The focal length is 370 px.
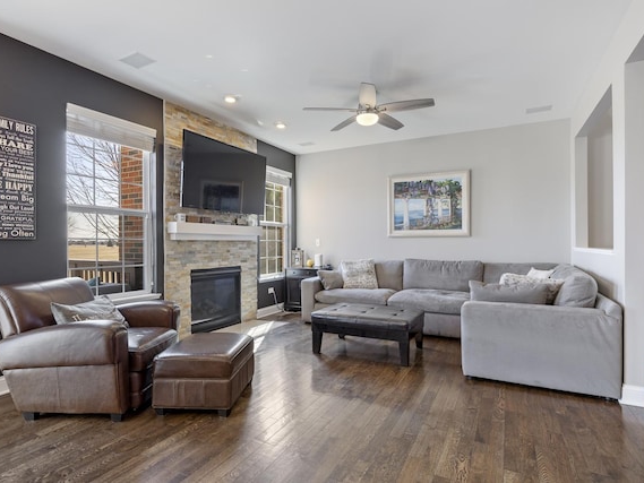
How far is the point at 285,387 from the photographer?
2.91 m

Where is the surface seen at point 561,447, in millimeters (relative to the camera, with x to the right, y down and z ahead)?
(1337, 1147, 2016)

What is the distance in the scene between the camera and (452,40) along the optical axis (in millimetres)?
2843

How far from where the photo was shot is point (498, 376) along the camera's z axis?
2.92 meters

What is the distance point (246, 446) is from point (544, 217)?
4.57 meters

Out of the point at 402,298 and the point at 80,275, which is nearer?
the point at 80,275

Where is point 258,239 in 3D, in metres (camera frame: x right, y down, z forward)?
(-0.97, -0.03, 5.63)

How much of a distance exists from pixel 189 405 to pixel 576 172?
4.83m

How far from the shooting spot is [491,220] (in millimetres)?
5100

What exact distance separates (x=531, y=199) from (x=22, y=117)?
5548 mm

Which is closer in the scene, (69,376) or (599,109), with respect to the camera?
(69,376)

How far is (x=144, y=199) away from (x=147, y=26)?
6.01 ft

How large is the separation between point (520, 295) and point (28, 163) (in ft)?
13.5

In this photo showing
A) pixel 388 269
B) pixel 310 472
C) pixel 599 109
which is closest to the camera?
pixel 310 472

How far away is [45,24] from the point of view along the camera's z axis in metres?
2.73

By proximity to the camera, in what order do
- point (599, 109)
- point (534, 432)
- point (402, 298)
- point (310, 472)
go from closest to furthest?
1. point (310, 472)
2. point (534, 432)
3. point (599, 109)
4. point (402, 298)

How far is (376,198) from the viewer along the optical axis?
5.90m

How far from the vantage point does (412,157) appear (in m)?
5.61

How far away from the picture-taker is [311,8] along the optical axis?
248cm

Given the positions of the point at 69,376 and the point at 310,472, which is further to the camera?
the point at 69,376

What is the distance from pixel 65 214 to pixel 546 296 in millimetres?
4172

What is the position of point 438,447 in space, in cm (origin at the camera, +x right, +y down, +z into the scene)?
(65, 115, 204)

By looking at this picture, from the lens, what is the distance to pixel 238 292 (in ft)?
17.1
